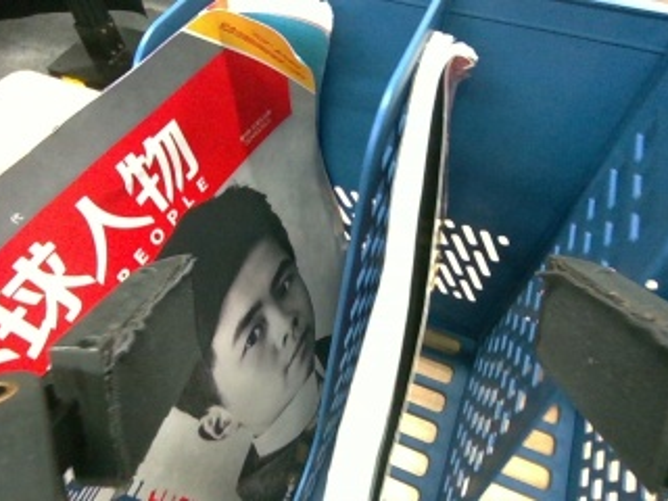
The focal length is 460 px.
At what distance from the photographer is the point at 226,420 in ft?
0.732

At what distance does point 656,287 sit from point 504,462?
0.452ft

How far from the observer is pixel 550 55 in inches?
6.81

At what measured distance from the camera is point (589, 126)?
0.190 metres

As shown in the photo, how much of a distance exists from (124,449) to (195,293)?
0.438ft

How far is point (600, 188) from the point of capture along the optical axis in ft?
0.614

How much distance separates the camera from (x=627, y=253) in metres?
0.140

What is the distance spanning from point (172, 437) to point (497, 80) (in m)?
0.205

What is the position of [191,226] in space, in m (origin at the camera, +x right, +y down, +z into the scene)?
(-0.059, -0.010, 0.187)

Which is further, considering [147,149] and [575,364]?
[147,149]

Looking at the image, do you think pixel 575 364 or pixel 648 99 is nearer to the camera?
pixel 575 364

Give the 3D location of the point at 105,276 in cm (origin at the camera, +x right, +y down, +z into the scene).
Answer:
(-8.0, 0.9, 15.8)

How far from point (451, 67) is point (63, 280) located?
151 millimetres

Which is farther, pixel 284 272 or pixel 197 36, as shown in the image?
pixel 284 272

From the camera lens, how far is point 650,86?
16.5cm

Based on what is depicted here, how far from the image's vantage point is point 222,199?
20.0 centimetres

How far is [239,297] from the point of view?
0.221m

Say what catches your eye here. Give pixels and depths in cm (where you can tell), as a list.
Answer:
- red-titled magazine [147, 209]: 16.6 cm
- blue divider [378, 188]
- rack [618, 134]: 18.3 cm
- white-edged magazine [410, 259]
